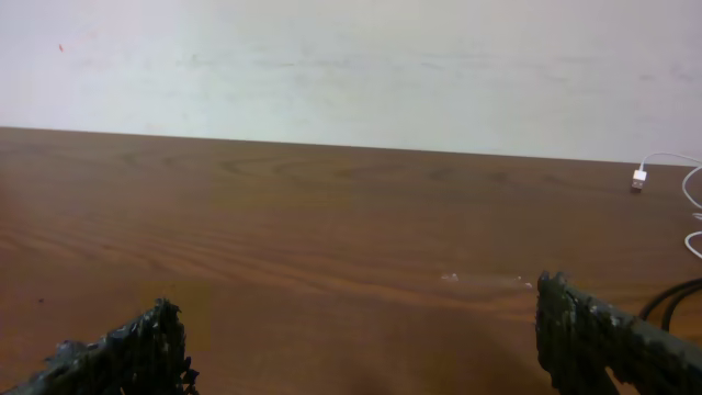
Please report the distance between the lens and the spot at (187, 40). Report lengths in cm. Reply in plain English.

Approximately 60.6 cm.

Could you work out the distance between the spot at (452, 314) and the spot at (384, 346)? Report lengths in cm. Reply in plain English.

About 7.0 cm, straight-line.

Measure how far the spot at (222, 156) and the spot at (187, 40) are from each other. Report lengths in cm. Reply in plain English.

Roughly 20.6 cm.

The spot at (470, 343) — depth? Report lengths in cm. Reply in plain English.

I'd say 28.6 cm.

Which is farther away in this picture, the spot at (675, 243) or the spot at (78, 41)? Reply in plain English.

That's the spot at (78, 41).

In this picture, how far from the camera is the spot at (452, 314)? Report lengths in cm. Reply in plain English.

Approximately 31.2 cm.

